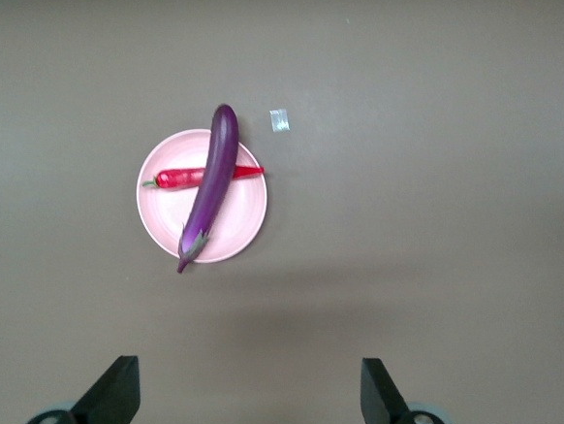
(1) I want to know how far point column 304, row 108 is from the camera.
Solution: about 56.7 centimetres
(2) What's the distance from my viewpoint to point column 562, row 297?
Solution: about 56.4 centimetres
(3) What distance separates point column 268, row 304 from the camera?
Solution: about 59.0 centimetres
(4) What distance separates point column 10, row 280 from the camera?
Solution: about 61.1 centimetres
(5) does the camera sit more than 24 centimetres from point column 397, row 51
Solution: yes
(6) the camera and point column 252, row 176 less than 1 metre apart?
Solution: yes
